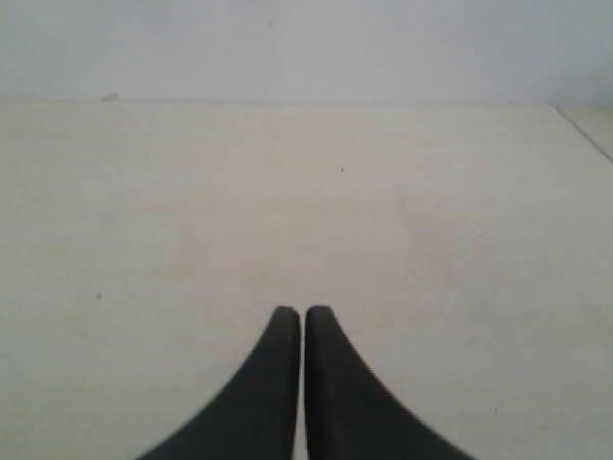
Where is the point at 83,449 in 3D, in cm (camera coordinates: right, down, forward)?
(-12.2, 11.9, 28.3)

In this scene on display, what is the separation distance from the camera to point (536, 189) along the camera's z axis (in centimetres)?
50.1

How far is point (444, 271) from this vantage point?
40.2 cm

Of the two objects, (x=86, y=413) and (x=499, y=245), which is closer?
(x=86, y=413)

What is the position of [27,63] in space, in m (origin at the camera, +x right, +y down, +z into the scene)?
(-0.349, -0.208, 0.629)

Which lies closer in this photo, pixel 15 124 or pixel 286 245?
pixel 286 245

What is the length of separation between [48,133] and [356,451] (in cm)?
62.0

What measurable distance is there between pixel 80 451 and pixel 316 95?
0.50 meters

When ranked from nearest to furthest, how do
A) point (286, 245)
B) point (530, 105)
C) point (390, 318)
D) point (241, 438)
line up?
point (241, 438), point (390, 318), point (286, 245), point (530, 105)

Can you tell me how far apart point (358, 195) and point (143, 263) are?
207 millimetres

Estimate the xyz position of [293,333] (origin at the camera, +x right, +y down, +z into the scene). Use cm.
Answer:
(-0.3, 2.1, 10.2)

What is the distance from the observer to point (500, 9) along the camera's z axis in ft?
1.94

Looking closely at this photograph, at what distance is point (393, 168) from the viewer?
532mm

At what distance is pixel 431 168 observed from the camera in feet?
1.75

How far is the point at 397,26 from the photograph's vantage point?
0.60 meters

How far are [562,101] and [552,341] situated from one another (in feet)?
1.45

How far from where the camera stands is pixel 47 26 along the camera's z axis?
0.60 meters

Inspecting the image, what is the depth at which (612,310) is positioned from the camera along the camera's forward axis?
14.61 inches

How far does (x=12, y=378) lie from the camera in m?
0.32

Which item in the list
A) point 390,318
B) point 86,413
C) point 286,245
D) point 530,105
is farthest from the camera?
point 530,105

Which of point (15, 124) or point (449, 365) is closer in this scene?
point (449, 365)

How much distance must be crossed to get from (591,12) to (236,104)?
448 mm

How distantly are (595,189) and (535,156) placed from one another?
74mm
